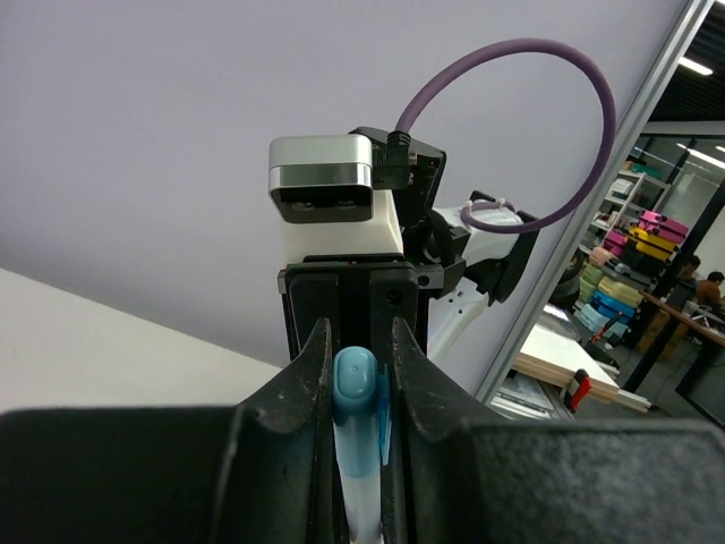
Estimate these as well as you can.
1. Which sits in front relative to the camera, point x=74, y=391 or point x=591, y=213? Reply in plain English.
Between point x=591, y=213 and point x=74, y=391, the nearer to the camera turns out to be point x=74, y=391.
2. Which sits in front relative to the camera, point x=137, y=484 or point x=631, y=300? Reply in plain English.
Between point x=631, y=300 and point x=137, y=484, the nearer to the camera turns out to be point x=137, y=484.
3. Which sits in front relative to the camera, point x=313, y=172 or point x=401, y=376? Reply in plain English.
Between point x=401, y=376 and point x=313, y=172, the nearer to the camera turns out to be point x=401, y=376.
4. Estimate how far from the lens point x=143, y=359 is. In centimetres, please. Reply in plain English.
The range from the camera to point x=143, y=359 is 67.4 cm.
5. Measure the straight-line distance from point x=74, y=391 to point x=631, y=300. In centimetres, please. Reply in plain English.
distance from point x=74, y=391 to point x=631, y=300 is roughly 486.1 cm
